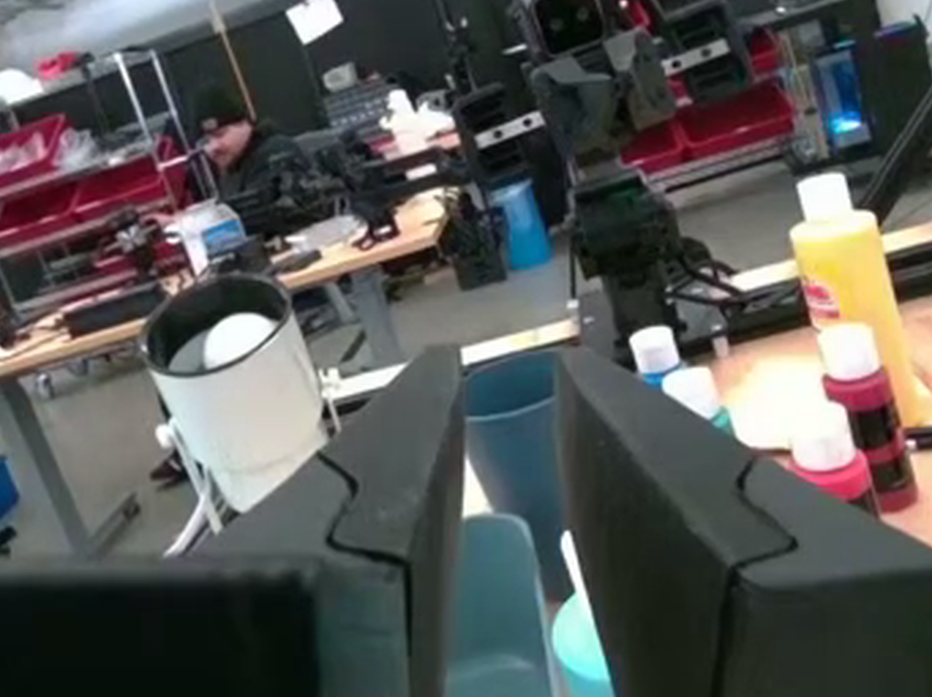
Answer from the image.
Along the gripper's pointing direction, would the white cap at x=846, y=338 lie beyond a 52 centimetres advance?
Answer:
No.
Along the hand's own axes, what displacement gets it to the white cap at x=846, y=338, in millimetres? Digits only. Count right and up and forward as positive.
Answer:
+204, -150, +317
